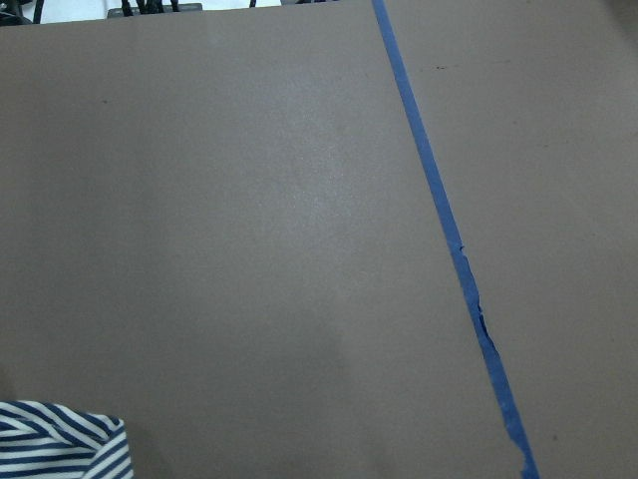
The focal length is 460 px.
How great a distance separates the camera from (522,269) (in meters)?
0.30

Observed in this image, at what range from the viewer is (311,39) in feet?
1.19

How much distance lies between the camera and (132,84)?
32.9 centimetres

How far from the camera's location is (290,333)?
272mm

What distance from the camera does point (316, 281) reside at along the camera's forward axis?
0.936ft

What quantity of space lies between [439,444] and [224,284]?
6.01 inches

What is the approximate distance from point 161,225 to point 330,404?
0.15 metres

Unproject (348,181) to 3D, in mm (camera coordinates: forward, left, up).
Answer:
(315, -19, 39)

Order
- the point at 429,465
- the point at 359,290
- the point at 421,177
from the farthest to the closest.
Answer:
the point at 421,177 > the point at 359,290 > the point at 429,465

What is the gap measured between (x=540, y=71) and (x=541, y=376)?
0.794 ft

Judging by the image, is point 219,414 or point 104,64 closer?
point 219,414

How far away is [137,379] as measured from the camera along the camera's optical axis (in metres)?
0.25

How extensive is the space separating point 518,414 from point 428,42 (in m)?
0.28

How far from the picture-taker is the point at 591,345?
0.937ft

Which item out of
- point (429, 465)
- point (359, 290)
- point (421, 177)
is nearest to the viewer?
point (429, 465)

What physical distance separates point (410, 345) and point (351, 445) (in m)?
0.07

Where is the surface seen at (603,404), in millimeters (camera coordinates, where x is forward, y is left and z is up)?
(272, -168, -99)

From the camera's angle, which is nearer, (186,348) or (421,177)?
(186,348)

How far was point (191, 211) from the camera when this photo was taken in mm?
296

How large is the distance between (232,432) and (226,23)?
0.970ft

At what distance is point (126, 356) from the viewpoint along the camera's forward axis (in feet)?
0.85

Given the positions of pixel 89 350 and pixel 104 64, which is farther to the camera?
pixel 104 64

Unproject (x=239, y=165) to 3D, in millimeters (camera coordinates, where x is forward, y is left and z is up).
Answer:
(312, 55, 49)
